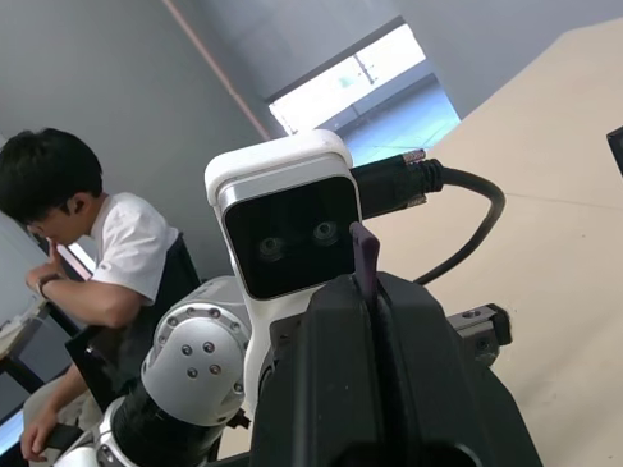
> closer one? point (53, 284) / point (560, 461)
Point (560, 461)
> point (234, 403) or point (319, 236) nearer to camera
Point (319, 236)
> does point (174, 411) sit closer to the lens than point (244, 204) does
Nope
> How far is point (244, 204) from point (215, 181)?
0.014 m
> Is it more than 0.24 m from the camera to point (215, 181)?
Nope
